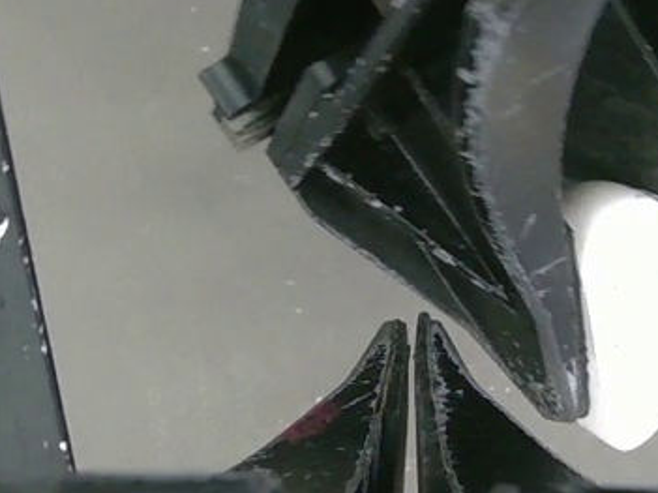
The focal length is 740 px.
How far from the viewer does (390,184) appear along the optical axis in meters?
0.14

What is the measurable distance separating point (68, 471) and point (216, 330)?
0.344ft

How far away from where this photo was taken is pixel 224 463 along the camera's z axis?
433 mm

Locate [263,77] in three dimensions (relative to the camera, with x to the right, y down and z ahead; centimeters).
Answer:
(-1.1, -3.0, 13.4)

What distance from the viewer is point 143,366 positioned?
41.7cm

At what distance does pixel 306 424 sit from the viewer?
0.305 ft

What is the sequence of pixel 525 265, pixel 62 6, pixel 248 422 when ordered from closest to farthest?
pixel 525 265 → pixel 62 6 → pixel 248 422

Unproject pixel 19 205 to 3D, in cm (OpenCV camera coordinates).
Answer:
(-15.5, -2.1, 39.4)

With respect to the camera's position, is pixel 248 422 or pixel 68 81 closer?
pixel 68 81

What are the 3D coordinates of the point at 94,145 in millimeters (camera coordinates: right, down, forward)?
(-120, -53, 399)

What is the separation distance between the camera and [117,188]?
40.4cm

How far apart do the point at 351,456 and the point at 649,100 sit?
0.08m

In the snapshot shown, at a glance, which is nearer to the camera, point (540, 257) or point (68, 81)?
point (540, 257)

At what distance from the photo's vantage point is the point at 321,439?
0.284ft

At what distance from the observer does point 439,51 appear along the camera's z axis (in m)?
0.10

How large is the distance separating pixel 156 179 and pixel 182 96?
46 mm

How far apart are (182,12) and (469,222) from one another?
313mm

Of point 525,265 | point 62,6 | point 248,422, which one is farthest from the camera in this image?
point 248,422

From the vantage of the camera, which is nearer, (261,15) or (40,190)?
(261,15)

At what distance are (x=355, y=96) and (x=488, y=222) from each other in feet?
0.09

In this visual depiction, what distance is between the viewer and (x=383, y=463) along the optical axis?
0.266 feet

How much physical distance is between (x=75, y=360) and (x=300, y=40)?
1.076 ft

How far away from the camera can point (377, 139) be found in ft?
0.46
